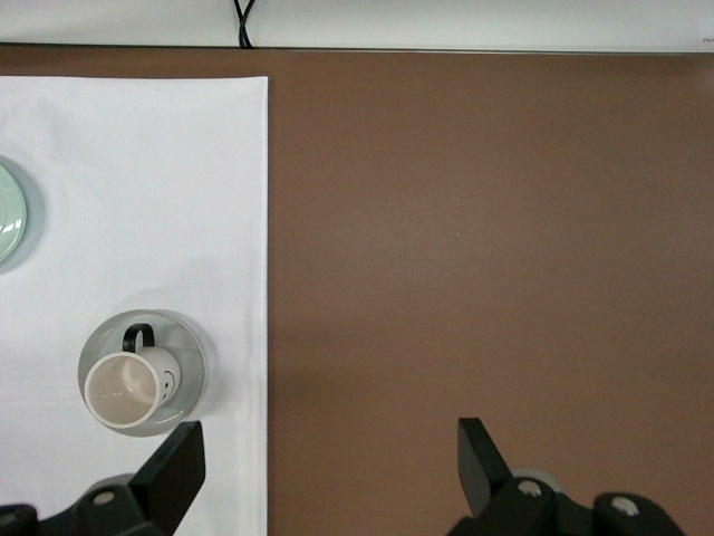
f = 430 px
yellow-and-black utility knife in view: NO
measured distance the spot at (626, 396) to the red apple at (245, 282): No red apple in this image
